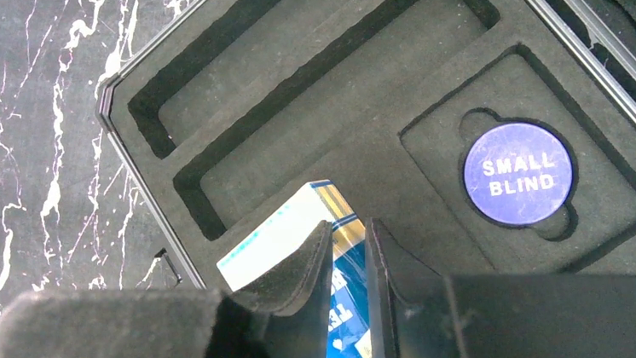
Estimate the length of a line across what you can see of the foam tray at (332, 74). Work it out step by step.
Physical size ≈ 24.7 cm
Edges: (110, 132), (623, 115)
Apparent size = √((623 - 110)² + (132 - 115)²) = 513 px
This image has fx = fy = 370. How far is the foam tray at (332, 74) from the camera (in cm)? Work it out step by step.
Distance = focal length · physical size / apparent size = 370 · 24.7 / 513 = 17.8 cm
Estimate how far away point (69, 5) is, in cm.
27.4
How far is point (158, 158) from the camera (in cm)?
19.3
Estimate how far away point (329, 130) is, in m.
0.194
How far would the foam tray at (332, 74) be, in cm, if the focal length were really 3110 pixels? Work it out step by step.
Distance = focal length · physical size / apparent size = 3110 · 24.7 / 513 = 149.7 cm
